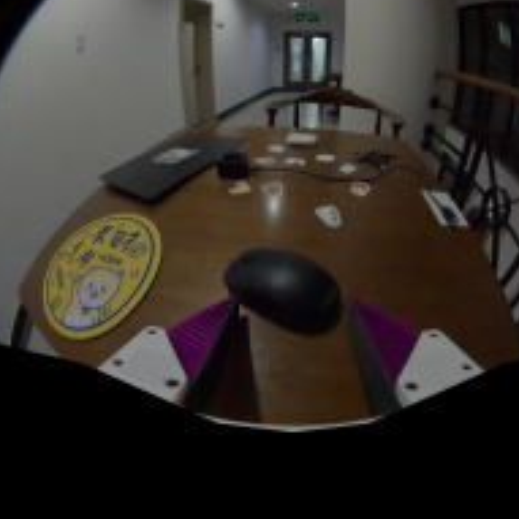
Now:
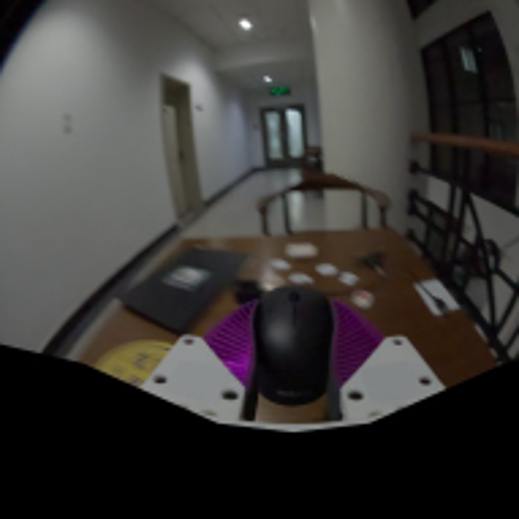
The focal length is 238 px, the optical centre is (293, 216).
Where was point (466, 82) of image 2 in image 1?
[499, 52]
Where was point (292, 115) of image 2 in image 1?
[317, 42]
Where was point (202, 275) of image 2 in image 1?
[191, 153]
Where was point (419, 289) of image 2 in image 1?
[427, 196]
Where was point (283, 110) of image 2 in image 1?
[309, 36]
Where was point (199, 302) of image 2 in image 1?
[180, 175]
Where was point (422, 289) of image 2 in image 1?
[430, 196]
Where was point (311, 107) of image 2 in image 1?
[337, 36]
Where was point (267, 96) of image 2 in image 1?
[293, 21]
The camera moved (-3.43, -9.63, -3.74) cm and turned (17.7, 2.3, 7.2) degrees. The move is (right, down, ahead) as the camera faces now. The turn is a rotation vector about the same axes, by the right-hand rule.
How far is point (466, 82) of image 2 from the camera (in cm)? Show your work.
In image 1: (499, 52)
Lens distortion: too large to triangulate
Estimated depth ≈ 281.5 cm
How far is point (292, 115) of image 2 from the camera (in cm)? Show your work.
In image 1: (317, 42)
Lens distortion: too large to triangulate
Estimated depth ≈ 630.6 cm
